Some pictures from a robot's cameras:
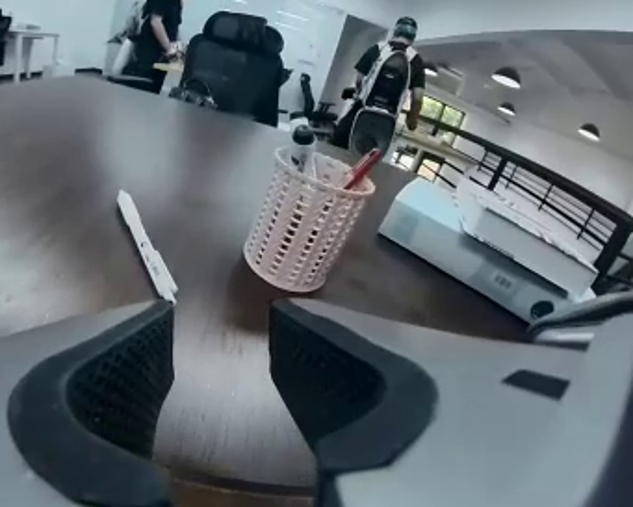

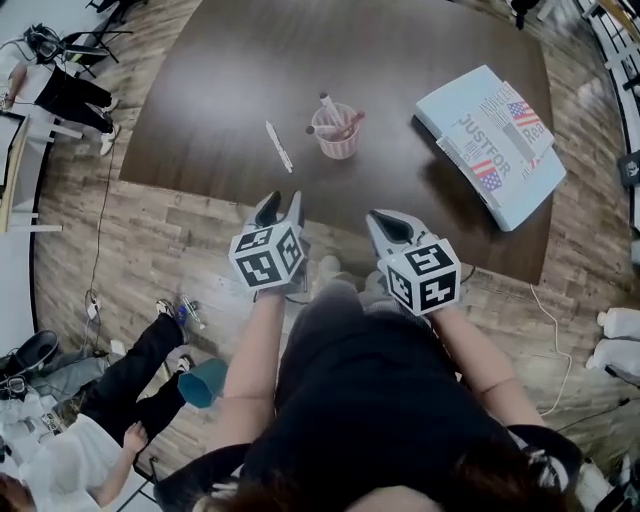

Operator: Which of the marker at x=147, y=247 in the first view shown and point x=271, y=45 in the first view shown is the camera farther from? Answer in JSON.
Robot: {"answer": "point x=271, y=45 in the first view shown"}
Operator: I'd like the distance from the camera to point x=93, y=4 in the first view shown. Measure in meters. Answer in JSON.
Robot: {"answer_m": 2.307}
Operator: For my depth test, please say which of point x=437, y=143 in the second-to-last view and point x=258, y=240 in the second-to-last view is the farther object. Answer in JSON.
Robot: {"answer": "point x=437, y=143 in the second-to-last view"}
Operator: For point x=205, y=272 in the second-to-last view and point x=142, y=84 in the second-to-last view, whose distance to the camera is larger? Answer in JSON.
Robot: {"answer": "point x=142, y=84 in the second-to-last view"}
